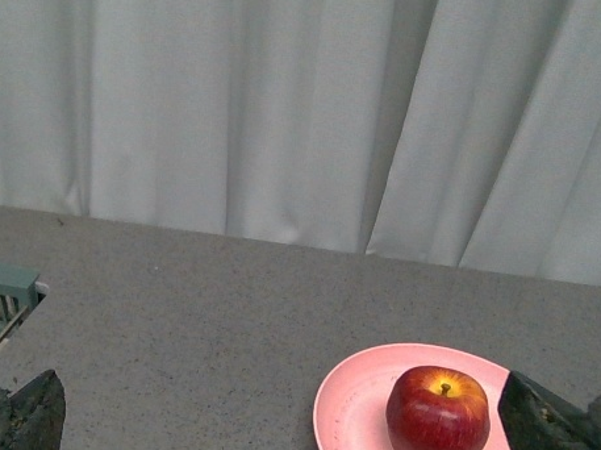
**To tap the apple on the edge nearest to the gripper, which edge should the gripper aim for, right or left as seen by the camera?**
Left.

**Hand placement for shoving the apple away from the gripper: left or right side of it, from the camera's view?**
Left.

